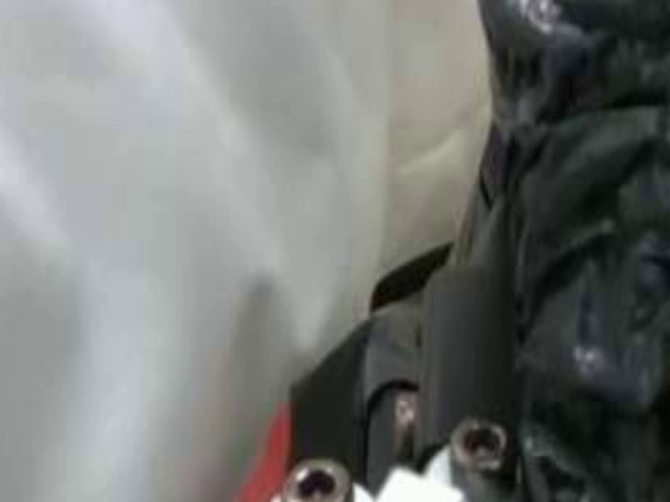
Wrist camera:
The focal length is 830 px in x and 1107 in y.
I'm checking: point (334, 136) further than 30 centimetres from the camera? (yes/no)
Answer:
no
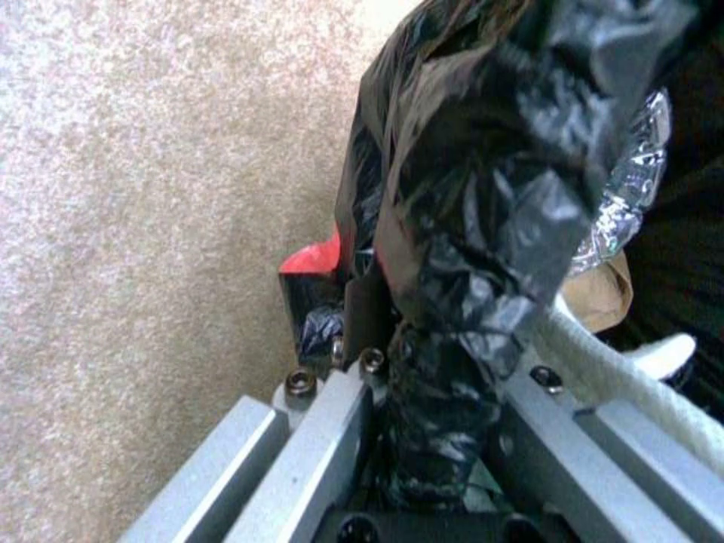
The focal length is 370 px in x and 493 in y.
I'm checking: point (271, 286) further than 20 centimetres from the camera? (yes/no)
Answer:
yes
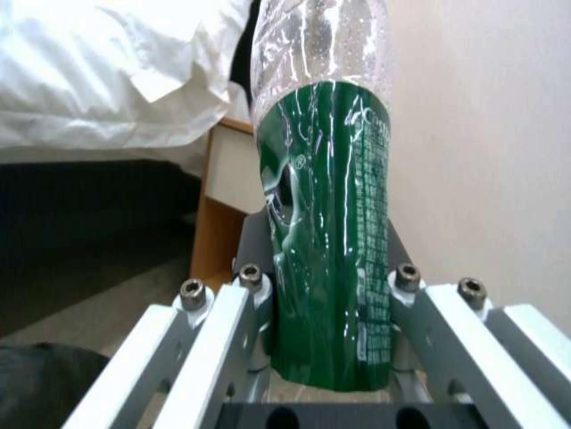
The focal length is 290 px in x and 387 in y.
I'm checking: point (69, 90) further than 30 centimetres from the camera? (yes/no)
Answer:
yes
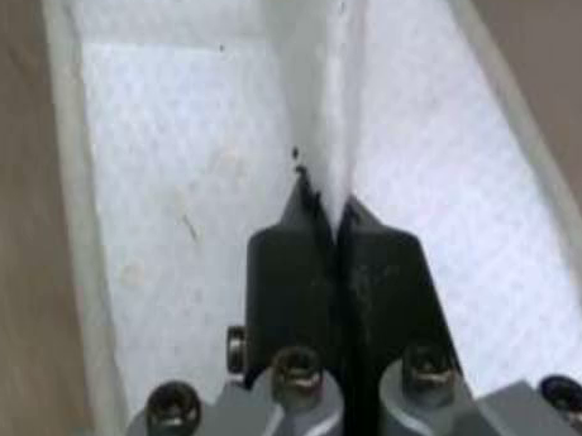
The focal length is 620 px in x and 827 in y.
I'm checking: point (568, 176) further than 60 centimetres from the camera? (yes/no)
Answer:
no
